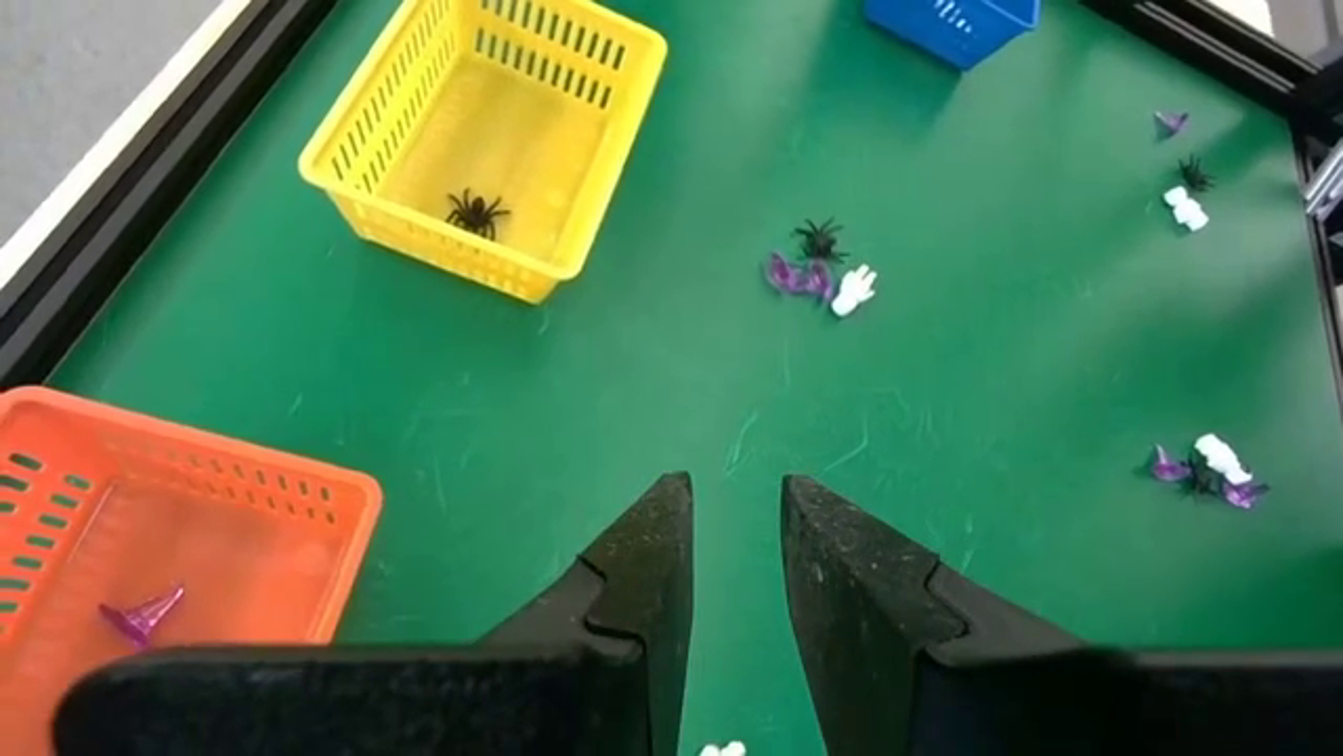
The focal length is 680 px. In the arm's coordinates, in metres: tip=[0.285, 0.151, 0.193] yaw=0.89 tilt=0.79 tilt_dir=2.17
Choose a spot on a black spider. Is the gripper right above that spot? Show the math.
Black spider: pixel (483, 211)
Going straight down, the gripper lands at: (574, 609)
Error right in the picture ≈ -0.057 m
Error up in the picture ≈ 0.183 m
Picture right, in the arm's axes = (cos(yaw), sin(yaw)) = (cos(0.89), sin(0.89)) = (0.629, 0.777)
Picture up, in the arm's axes = (-sin(yaw), cos(yaw)) = (-0.777, 0.629)
Move = error right * picture right + error up * picture up = -0.057 * (0.629, 0.777) + 0.183 * (-0.777, 0.629) = (-0.178, 0.071) m
Target = tip + move = (0.285, 0.151) + (-0.178, 0.071) = (0.107, 0.222) m
Distance to move = sqrt((-0.178)^2 + 0.071^2) = 0.192 m
Lined up (within 0.02 m)? 0.192 >= 0.02, so no
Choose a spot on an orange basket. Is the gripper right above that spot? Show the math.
Orange basket: pixel (152, 505)
Going straight down, the gripper lands at: (574, 609)
Error right in the picture ≈ -0.159 m
Error up in the picture ≈ 0.032 m
Picture right, in the arm's axes = (cos(yaw), sin(yaw)) = (cos(0.89), sin(0.89)) = (0.629, 0.777)
Picture up, in the arm's axes = (-sin(yaw), cos(yaw)) = (-0.777, 0.629)
Move = error right * picture right + error up * picture up = -0.159 * (0.629, 0.777) + 0.032 * (-0.777, 0.629) = (-0.125, -0.103) m
Target = tip + move = (0.285, 0.151) + (-0.125, -0.103) = (0.160, 0.048) m
Distance to move = sqrt((-0.125)^2 + (-0.103)^2) = 0.162 m
Lined up (within 0.02 m)? 0.162 >= 0.02, so no
